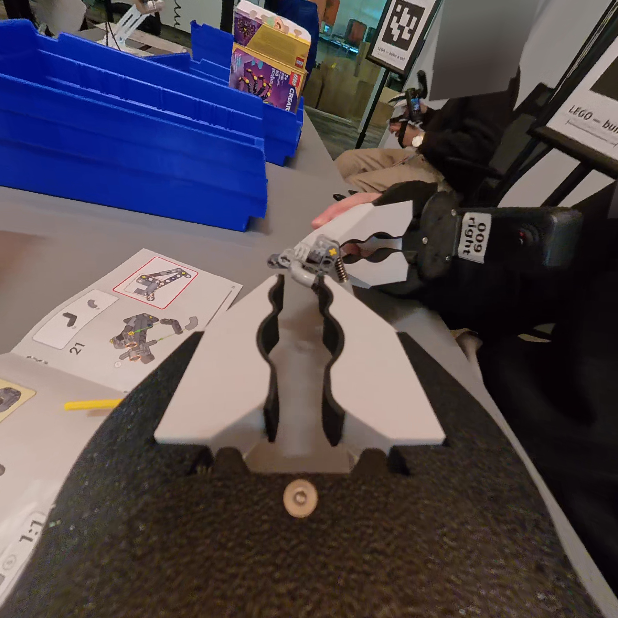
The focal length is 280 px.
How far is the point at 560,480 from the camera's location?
0.786ft

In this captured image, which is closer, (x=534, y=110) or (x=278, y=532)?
(x=278, y=532)

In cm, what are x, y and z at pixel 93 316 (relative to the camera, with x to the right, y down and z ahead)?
(-15.8, 0.5, 19.8)

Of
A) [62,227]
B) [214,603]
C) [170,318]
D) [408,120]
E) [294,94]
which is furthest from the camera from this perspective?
[408,120]

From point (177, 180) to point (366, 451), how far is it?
1.016ft

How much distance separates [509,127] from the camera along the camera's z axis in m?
1.131

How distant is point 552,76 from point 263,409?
12.295 ft

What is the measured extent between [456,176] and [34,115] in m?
1.000

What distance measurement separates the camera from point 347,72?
13.492ft

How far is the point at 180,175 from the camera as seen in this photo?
27.5cm

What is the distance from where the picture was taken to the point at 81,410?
6.03 inches

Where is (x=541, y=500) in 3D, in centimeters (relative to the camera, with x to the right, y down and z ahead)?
(4.5, 3.7, 5.5)

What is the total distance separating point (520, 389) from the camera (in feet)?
1.005

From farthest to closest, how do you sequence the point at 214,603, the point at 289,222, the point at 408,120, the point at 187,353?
the point at 408,120
the point at 289,222
the point at 187,353
the point at 214,603

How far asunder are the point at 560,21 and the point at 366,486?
4.041 m

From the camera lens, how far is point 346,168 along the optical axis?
962 mm

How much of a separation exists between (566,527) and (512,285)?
244mm

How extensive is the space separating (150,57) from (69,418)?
0.634 metres

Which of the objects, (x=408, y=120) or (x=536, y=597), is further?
(x=408, y=120)

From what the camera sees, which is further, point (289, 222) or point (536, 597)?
point (289, 222)

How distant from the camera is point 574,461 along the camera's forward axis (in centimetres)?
24.0

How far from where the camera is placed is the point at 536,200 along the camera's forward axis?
7.595 ft

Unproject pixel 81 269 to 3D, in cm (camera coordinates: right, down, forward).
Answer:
(-19.4, -3.4, 23.0)
